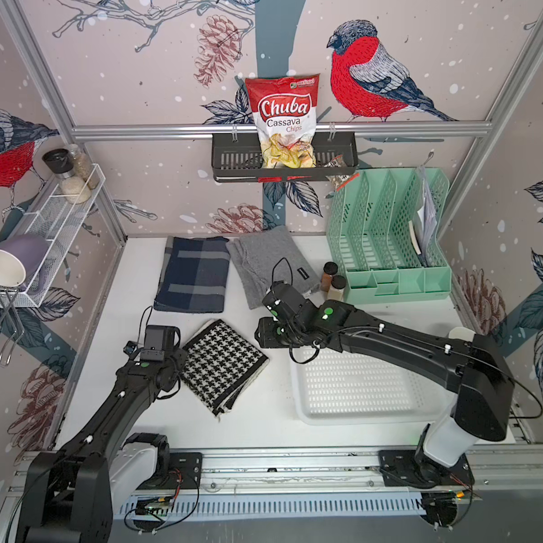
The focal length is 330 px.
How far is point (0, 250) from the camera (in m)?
0.610
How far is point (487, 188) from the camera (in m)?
0.985
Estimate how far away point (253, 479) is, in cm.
73.9
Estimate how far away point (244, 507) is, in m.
0.708
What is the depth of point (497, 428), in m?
0.439
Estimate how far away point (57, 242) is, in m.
0.719
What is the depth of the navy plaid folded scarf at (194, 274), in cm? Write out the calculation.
Actual span ≈ 22.7 cm
Edge pixels: (161, 271), (228, 277)
Span in the image = √((228 - 161)² + (277 - 271)²) = 67 px
Depth = focal length × actual span / span in the image = 330 × 22.7 / 67 = 111.8 cm
